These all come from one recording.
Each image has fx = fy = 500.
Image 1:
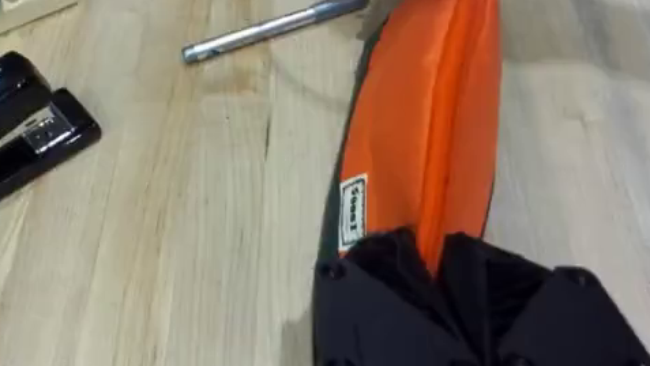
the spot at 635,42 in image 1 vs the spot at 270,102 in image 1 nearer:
spot at 270,102 in image 1
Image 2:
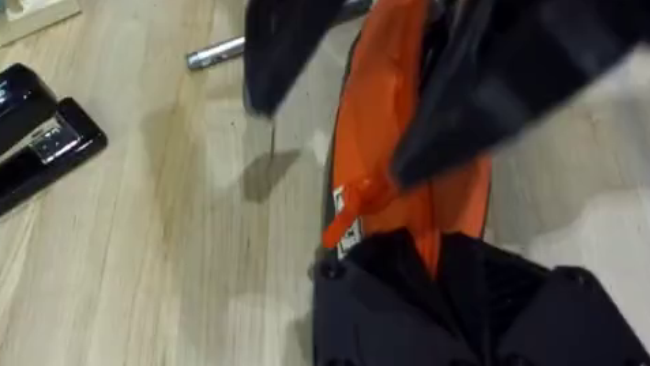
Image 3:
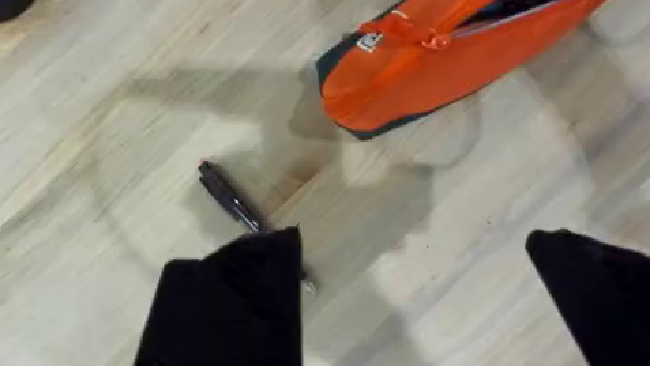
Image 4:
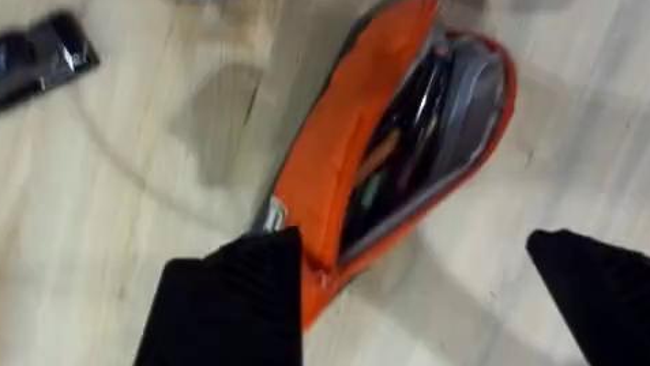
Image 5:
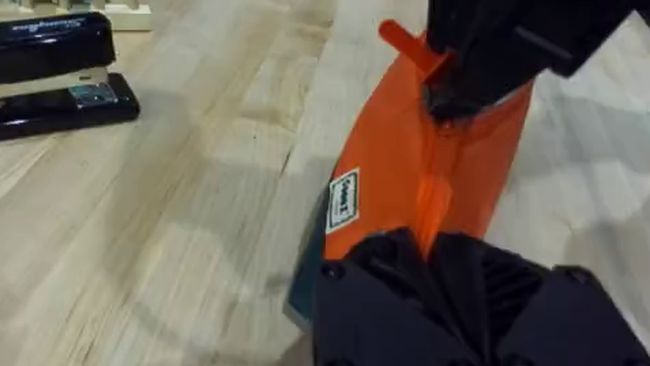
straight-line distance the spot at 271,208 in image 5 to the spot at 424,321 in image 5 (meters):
0.195
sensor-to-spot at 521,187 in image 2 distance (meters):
0.312
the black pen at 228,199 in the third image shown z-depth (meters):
0.398
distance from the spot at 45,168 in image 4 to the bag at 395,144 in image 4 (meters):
0.244
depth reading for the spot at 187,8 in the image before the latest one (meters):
0.330
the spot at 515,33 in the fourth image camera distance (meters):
0.359
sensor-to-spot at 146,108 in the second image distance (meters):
0.323
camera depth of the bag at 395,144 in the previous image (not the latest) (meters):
0.331
